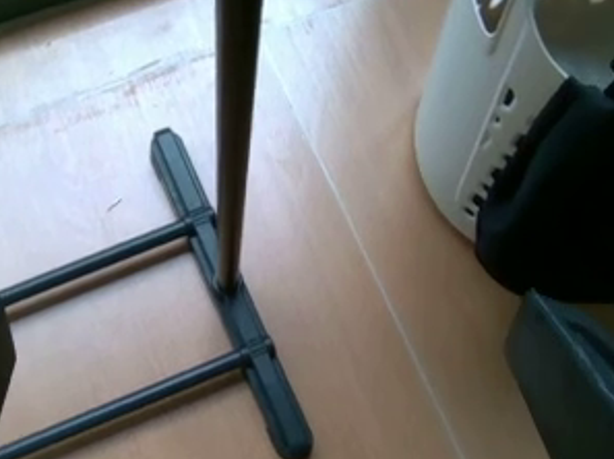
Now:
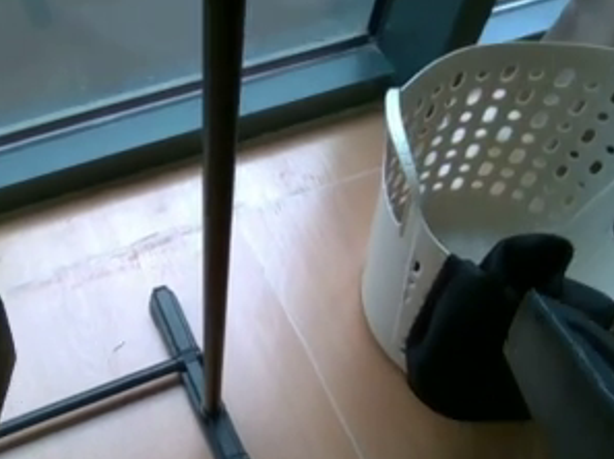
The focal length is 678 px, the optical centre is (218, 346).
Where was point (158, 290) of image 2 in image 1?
[160, 134]
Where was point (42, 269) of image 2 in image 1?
[18, 109]
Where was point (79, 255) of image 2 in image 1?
[62, 89]
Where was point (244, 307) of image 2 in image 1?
[267, 154]
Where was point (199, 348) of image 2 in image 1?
[212, 207]
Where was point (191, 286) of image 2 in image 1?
[201, 128]
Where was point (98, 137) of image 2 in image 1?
out of view
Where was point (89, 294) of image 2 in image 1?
[76, 139]
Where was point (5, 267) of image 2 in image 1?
out of view
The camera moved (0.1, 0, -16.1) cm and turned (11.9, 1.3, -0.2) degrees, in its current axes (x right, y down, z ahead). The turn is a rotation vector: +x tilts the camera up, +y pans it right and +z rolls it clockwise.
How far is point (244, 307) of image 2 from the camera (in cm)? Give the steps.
Same point in image 1: (267, 154)
Lens distortion: small
With the camera's turn undone = (267, 154) rotated by (-11.9, -1.3, 0.2) degrees = (250, 300)
Disparity in y = 300 - 307 = -7 px, too small to triangulate
Estimated depth: about 100.6 cm
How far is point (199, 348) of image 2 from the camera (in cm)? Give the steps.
Same point in image 1: (212, 207)
Lens distortion: small
With the camera's turn undone = (212, 207) rotated by (-11.9, -1.3, 0.2) degrees = (197, 350)
Disparity in x = 197 - 199 = -2 px, too small to triangulate
Estimated depth: about 96.8 cm
